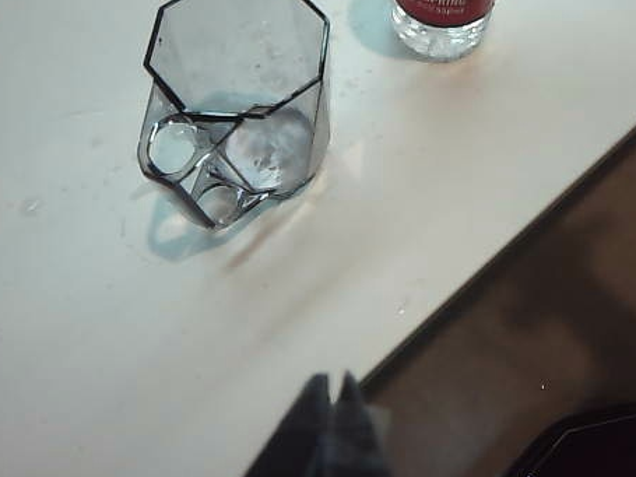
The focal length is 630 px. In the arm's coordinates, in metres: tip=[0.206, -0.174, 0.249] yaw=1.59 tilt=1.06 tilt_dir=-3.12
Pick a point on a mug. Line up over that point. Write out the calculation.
Mug: pixel (236, 101)
Where the gripper would land: below the image
Error right in the image ≈ -0.086 m
Error up in the image ≈ 0.204 m
Image right, in the arm's axes = (cos(yaw), sin(yaw)) = (cos(1.59), sin(1.59)) = (-0.019, 1.000)
Image up, in the arm's axes = (-sin(yaw), cos(yaw)) = (-1.000, -0.019)
Move = error right · image right + error up · image up = -0.086 · (-0.019, 1.000) + 0.204 · (-1.000, -0.019) = (-0.202, -0.090) m
New position = tip + move = (0.206, -0.174) + (-0.202, -0.090) = (0.004, -0.264) m
Length of the move = √((-0.202)² + (-0.090)²) = 0.221 m
Lined up before the move (within 0.02 m)? 0.221 ≥ 0.02, so no
